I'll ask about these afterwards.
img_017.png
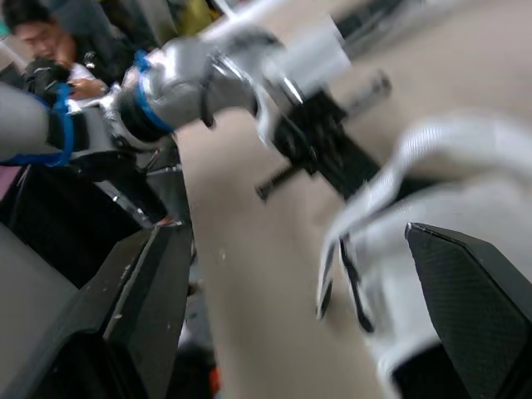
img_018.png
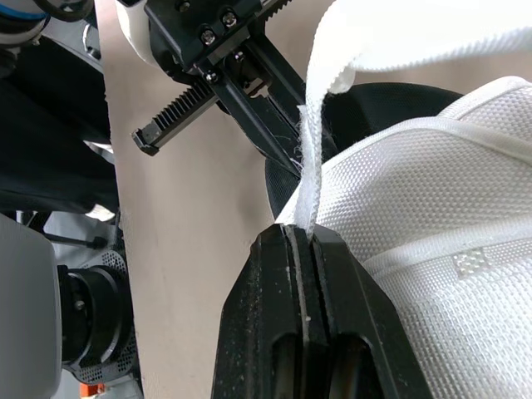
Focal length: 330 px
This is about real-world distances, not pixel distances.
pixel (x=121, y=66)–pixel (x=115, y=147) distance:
7.0 centimeters.
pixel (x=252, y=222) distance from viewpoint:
18.4 centimeters.
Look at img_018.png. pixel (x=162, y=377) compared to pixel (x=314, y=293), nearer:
Pixel (x=314, y=293).
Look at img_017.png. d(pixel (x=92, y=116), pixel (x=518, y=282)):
38.0 centimeters.
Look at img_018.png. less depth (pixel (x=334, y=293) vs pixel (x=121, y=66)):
Pixel (x=334, y=293).
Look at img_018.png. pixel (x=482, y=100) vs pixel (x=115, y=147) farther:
Pixel (x=115, y=147).
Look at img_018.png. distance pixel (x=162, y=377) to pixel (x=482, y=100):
21.3 centimeters.
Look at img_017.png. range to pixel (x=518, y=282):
6.5 centimeters.
